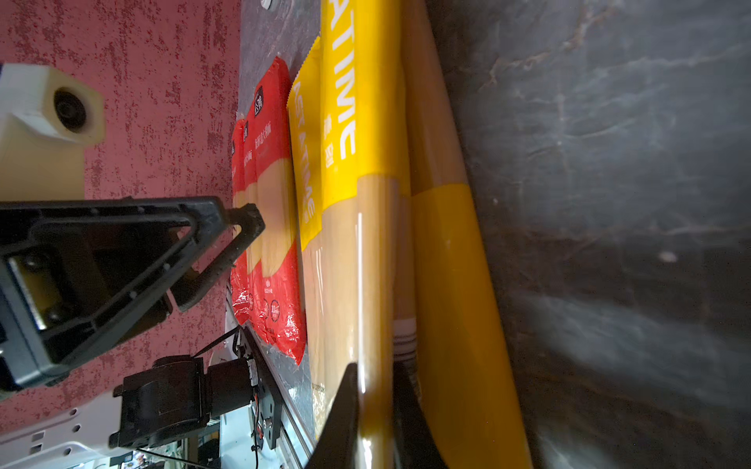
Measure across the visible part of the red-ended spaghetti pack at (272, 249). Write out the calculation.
True size ≈ 26.7 cm
Opposite edges: (262, 78), (279, 349)
Size in pixels = √((279 - 262)² + (349 - 78)²) = 272 px
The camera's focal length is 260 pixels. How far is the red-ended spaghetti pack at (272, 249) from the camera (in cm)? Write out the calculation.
Distance = focal length · true size / size in pixels = 260 · 26.7 / 272 = 25.5 cm
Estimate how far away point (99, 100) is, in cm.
16.3
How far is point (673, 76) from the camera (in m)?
0.074
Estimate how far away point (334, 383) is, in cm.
11.0
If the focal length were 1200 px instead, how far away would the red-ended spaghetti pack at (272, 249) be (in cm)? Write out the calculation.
Distance = focal length · true size / size in pixels = 1200 · 26.7 / 272 = 117.8 cm
